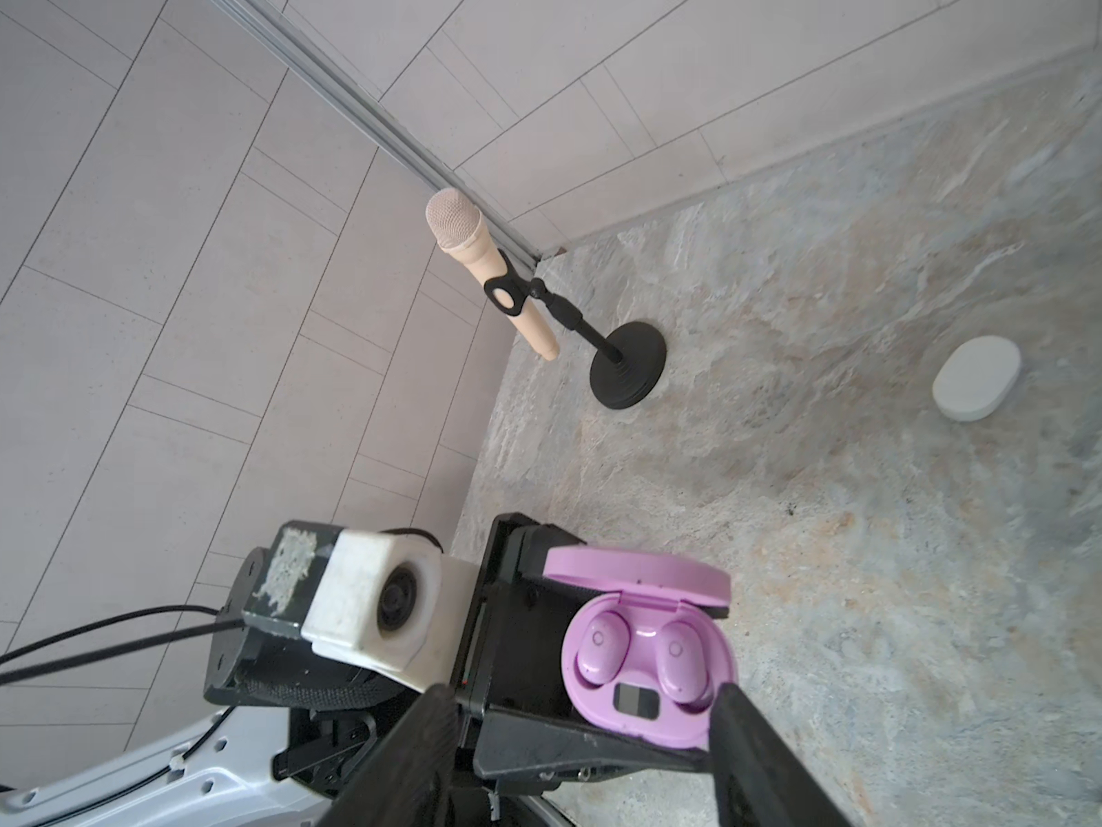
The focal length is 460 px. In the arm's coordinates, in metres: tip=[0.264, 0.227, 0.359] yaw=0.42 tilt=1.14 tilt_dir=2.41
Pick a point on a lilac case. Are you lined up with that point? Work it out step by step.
Lilac case: pixel (659, 587)
Where the gripper would land, going straight down: (914, 718)
Offset right in the image ≈ 0.000 m
Offset up in the image ≈ 0.029 m
Image right, in the arm's axes = (cos(yaw), sin(yaw)) = (cos(0.42), sin(0.42)) = (0.913, 0.408)
Image up, in the arm's axes = (-sin(yaw), cos(yaw)) = (-0.408, 0.913)
Move = offset right * image right + offset up * image up = 0.000 * (0.913, 0.408) + 0.029 * (-0.408, 0.913) = (-0.012, 0.026) m
Target = tip + move = (0.264, 0.227) + (-0.012, 0.026) = (0.252, 0.253) m
Length of the move = sqrt((-0.012)^2 + 0.026^2) = 0.029 m
Lined up (within 0.02 m)? 0.029 >= 0.02, so no
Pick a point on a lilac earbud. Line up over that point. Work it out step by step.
Lilac earbud: pixel (604, 647)
Where the gripper would land, going straight down: (914, 718)
Offset right in the image ≈ -0.027 m
Offset up in the image ≈ 0.016 m
Image right, in the arm's axes = (cos(yaw), sin(yaw)) = (cos(0.42), sin(0.42)) = (0.913, 0.408)
Image up, in the arm's axes = (-sin(yaw), cos(yaw)) = (-0.408, 0.913)
Move = offset right * image right + offset up * image up = -0.027 * (0.913, 0.408) + 0.016 * (-0.408, 0.913) = (-0.031, 0.004) m
Target = tip + move = (0.264, 0.227) + (-0.031, 0.004) = (0.233, 0.231) m
Length of the move = sqrt((-0.031)^2 + 0.004^2) = 0.031 m
Lined up already (within 0.02 m)? 0.031 >= 0.02, so no
